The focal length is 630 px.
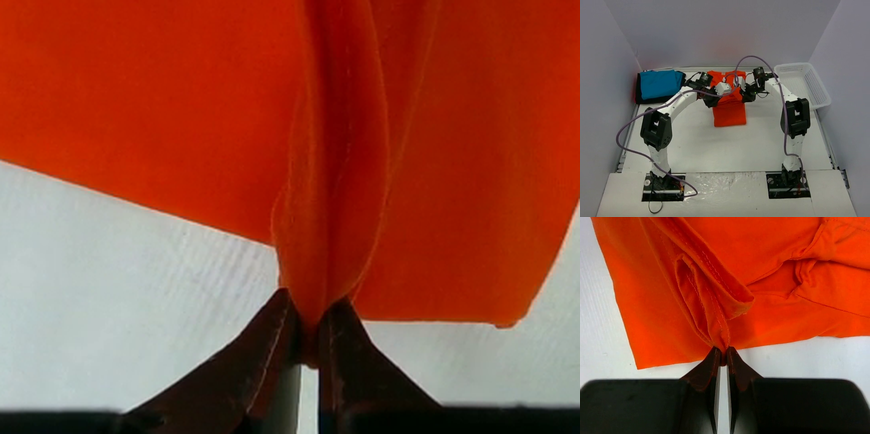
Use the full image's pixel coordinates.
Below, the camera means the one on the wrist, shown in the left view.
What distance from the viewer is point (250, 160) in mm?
237

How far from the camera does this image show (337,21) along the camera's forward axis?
0.544 feet

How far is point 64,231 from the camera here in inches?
10.30

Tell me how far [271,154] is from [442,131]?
6.3 centimetres

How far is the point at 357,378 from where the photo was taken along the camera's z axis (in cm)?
9.1

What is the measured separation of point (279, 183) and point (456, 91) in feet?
0.24

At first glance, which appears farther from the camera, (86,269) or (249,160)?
(86,269)

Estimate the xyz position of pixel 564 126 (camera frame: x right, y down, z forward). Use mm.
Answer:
(98, -32, 216)

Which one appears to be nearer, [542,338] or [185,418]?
[185,418]

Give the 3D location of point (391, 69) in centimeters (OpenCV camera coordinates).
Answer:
(3.2, -4.7, 19.7)

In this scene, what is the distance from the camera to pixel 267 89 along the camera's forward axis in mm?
228

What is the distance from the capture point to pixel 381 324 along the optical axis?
10.08 inches

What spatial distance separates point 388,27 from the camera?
0.631ft

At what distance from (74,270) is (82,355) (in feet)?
0.12

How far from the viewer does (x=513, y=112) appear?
21.2cm

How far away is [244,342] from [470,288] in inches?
5.54

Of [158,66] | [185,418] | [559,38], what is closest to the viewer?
[185,418]

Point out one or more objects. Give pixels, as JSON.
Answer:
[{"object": "orange-red t-shirt", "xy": [311, 80]}]
